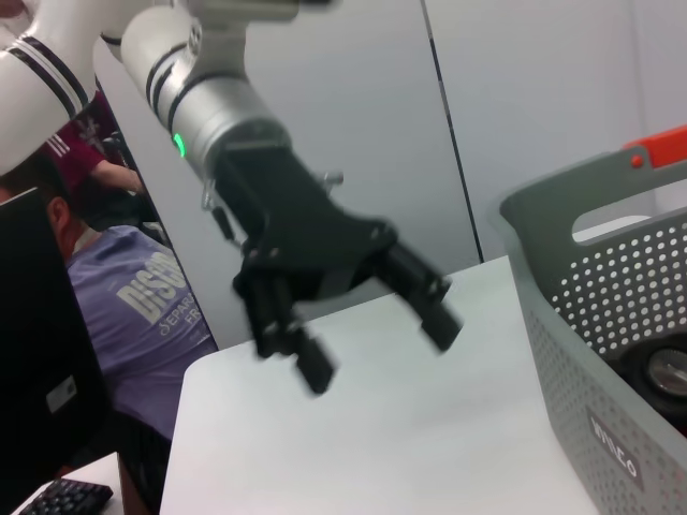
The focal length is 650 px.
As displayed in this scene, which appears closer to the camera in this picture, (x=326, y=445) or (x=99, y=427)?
(x=326, y=445)

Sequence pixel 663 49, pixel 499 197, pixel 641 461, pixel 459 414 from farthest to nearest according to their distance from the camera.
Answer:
1. pixel 663 49
2. pixel 459 414
3. pixel 499 197
4. pixel 641 461

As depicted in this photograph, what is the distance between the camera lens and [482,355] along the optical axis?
2.082 ft

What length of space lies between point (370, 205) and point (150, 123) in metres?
0.286

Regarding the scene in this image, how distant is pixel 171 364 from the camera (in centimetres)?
124.9

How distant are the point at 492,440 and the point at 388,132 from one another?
0.418m

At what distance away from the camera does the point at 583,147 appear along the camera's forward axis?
2.694 feet

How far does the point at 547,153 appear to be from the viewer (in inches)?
32.49

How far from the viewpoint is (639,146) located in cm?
48.3

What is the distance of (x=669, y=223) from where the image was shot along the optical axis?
0.510 m

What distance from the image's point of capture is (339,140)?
31.72 inches

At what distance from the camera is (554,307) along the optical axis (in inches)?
20.09

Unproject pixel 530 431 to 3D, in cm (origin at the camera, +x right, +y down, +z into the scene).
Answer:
(14.4, 13.6, 52.3)

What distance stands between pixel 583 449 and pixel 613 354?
0.145 metres

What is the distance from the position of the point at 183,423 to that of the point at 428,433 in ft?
0.909

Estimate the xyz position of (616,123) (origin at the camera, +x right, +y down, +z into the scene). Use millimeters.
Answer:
(329, -170, 809)

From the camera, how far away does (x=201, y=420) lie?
682 mm

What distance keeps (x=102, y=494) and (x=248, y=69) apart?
0.628 metres

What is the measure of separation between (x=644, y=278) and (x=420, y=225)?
0.372 meters

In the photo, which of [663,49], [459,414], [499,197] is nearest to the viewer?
[499,197]

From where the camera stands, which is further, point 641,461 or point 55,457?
point 55,457

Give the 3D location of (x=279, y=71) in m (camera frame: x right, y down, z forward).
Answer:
(-0.082, -0.224, 0.767)

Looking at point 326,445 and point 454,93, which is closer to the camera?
point 326,445
